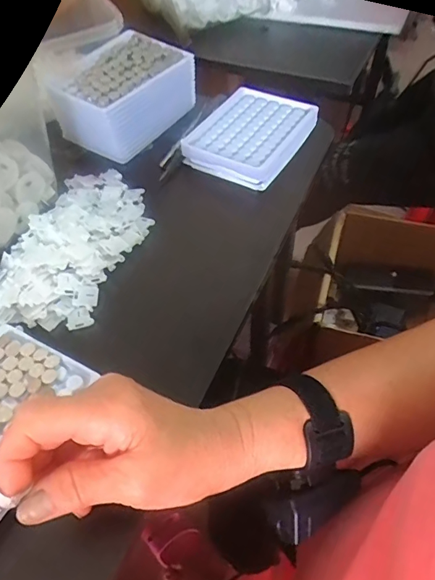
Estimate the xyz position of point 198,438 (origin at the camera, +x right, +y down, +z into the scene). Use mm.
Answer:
(-11, 82, 245)

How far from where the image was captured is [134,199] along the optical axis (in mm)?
443

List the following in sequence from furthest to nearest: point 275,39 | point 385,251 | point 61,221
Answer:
point 385,251 → point 275,39 → point 61,221

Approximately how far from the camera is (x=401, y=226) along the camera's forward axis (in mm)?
620

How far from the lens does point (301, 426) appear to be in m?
0.280

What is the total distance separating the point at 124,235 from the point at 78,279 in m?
0.061

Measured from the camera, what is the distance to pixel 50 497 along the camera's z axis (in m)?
0.231

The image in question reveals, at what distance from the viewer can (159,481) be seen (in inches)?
8.84

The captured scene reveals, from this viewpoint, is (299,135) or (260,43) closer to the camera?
(299,135)

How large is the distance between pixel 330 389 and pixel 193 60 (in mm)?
368

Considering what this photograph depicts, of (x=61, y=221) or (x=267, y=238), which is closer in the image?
(x=61, y=221)

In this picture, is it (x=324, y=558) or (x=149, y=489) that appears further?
(x=324, y=558)

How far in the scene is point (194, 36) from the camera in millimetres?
624

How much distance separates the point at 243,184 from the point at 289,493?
28.5cm

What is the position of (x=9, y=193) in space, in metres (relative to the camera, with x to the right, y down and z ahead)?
(-0.183, -0.085, 0.390)

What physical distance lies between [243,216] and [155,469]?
0.310m

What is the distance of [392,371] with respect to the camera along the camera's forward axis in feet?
1.044

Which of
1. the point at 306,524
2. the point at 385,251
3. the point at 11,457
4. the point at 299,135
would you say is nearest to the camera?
the point at 11,457

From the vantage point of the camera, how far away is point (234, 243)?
0.508 metres

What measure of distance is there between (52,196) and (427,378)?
1.211 feet

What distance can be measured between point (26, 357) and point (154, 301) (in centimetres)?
26.5

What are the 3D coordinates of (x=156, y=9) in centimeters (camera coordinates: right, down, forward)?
(-8.9, -40.5, 64.1)

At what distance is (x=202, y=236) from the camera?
0.516m
